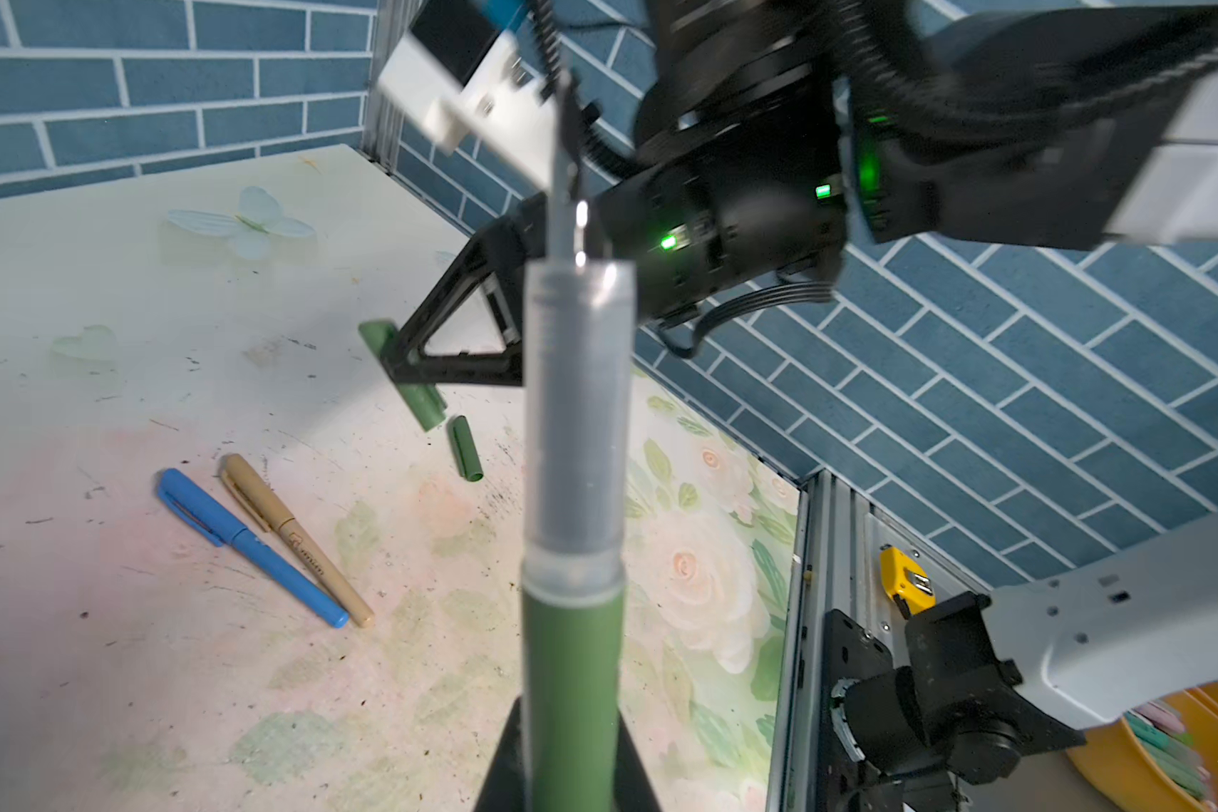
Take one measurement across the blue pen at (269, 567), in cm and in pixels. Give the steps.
Real size ≈ 13.5 cm
Opposite edges: (159, 477), (341, 626)
Size in the image = sqrt((341 - 159)^2 + (626 - 477)^2) = 235 px
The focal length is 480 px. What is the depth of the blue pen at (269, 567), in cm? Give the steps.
Distance from the camera = focal length * real size / size in the image = 480 * 13.5 / 235 = 27.6 cm
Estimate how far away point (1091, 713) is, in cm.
26.7
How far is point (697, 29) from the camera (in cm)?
14.3
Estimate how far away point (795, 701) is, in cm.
39.4
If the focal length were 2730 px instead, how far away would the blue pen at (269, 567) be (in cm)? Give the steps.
Distance from the camera = focal length * real size / size in the image = 2730 * 13.5 / 235 = 156.8 cm
